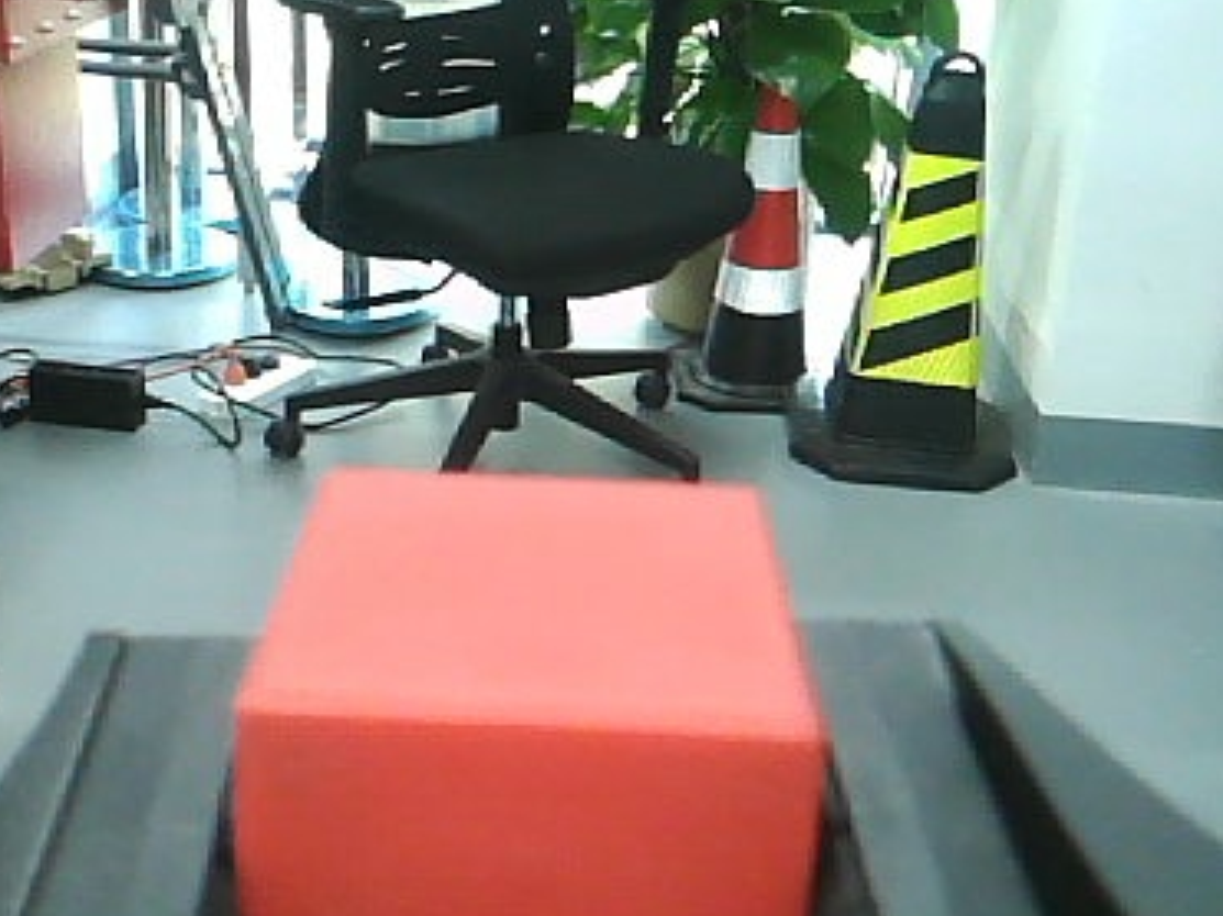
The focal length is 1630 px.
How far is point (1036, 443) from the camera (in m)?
2.335
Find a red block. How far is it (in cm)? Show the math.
Location: (529, 749)
Edge pixels: (235, 803), (819, 803)
Size in pixels = 819 - 235 = 584 px
Physical size ~ 3.0 cm
Depth = focal length * physical size / size in pixels = 1630 * 3.0 / 584 = 8.4 cm
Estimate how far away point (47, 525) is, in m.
2.172
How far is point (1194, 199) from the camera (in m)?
2.183
